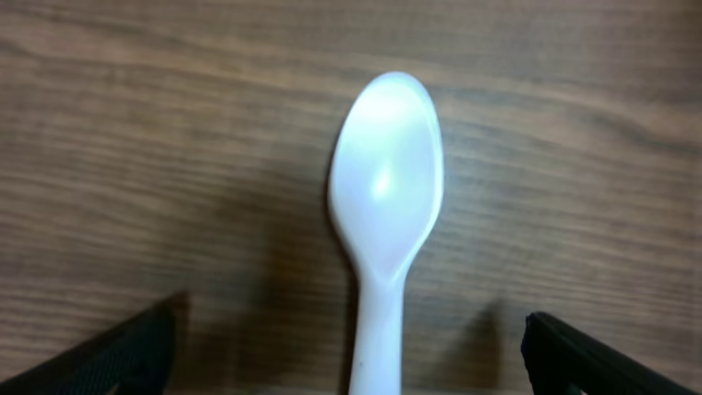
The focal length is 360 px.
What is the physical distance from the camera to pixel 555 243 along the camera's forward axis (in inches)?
4.46

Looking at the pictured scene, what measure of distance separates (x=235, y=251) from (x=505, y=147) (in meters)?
0.091

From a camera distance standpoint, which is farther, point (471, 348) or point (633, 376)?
point (471, 348)

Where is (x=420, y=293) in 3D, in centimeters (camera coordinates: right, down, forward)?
(2.1, 2.9, 11.0)

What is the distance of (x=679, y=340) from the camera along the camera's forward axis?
0.112 m

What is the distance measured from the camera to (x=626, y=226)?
115mm

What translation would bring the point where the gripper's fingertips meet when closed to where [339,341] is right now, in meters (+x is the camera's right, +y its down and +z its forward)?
(-0.003, 0.010, 0.013)

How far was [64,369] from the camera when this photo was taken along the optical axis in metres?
0.062

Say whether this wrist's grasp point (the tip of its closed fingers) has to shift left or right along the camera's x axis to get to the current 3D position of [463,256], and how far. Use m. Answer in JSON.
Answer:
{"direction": "right", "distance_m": 0.036}

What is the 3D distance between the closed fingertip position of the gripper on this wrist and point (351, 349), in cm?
1.7

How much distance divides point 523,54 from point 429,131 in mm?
45

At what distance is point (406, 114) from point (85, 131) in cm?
9.9

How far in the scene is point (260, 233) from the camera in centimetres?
10.9

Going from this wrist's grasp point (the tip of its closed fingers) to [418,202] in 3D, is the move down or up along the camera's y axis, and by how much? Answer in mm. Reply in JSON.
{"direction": "up", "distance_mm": 33}

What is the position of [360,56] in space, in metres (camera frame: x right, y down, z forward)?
(0.003, -0.046, 0.115)

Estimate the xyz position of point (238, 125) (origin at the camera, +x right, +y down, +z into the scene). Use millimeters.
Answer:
(-36, -23, 112)

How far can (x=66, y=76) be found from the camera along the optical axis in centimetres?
11.1

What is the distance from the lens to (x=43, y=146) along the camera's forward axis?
0.356ft

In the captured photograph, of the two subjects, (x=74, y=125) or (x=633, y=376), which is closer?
(x=633, y=376)

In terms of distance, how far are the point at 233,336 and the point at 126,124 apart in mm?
73

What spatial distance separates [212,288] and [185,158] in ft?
0.133

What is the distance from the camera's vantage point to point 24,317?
0.105m

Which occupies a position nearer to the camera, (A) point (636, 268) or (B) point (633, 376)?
(B) point (633, 376)

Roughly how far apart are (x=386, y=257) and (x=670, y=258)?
94mm

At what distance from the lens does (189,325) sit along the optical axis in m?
0.106
